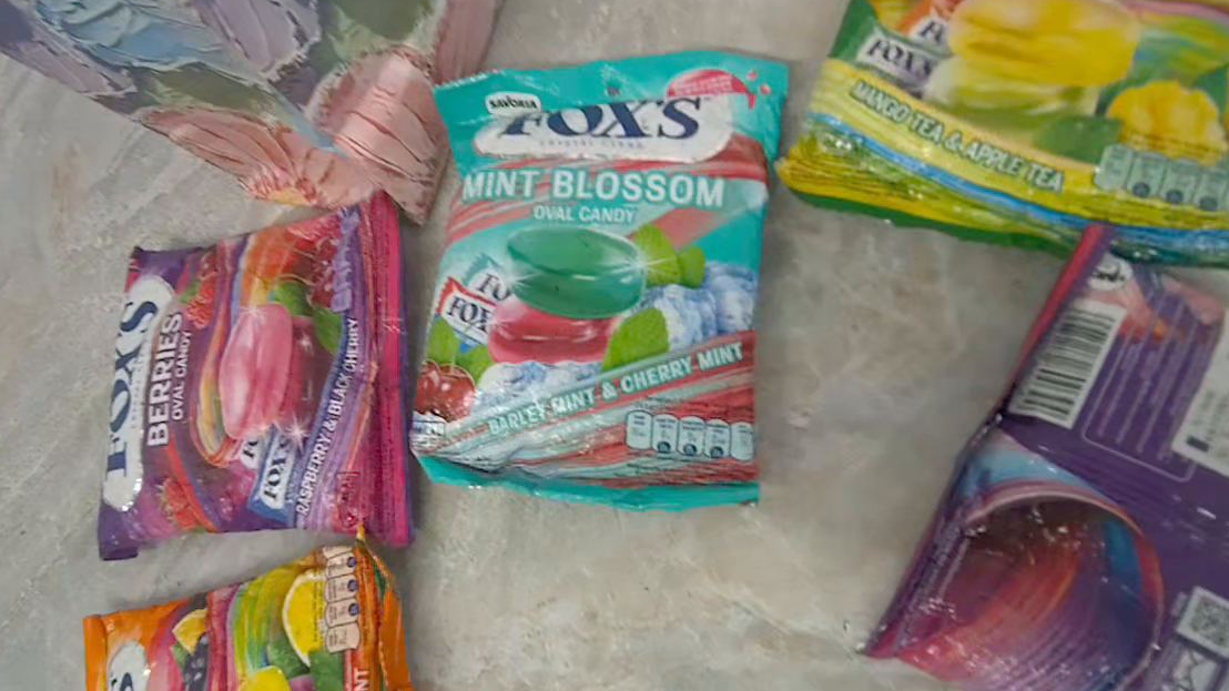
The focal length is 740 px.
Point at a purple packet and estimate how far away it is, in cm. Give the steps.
Position in the image: (261, 331)
Opposite edges: (243, 236), (254, 530)
Size in the image = √((254 - 243)² + (530 - 236)²) = 294 px
Real size ≈ 11.6 cm
Distance from the camera = focal length · real size / size in the image = 740 · 11.6 / 294 = 29.2 cm
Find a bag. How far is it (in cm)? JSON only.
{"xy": [1045, 77], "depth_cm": 22.4}
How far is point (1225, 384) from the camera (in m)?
0.194
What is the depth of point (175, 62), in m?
0.256
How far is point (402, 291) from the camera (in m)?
0.303
